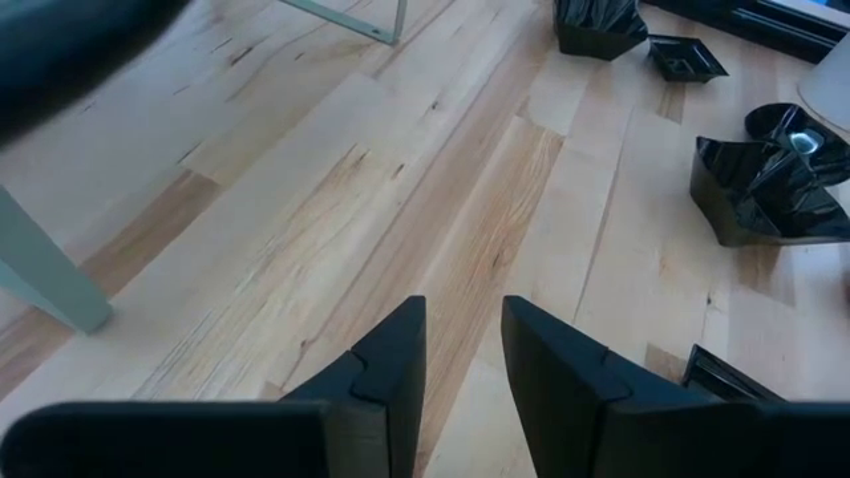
**Question:** Determine the left-right offset of the glossy black dish seen at (685, 61) from the fingertips.
**Answer:** Right 24.3cm.

**Question:** how far ahead along the gripper direction is the glossy black dish seen at (685, 61)
**Answer:** 36.1cm.

**Question:** Seen from my wrist camera, is the glossy black dish seen at (685, 61) above or below my line, and how far?
**Answer:** Up 8.1cm.

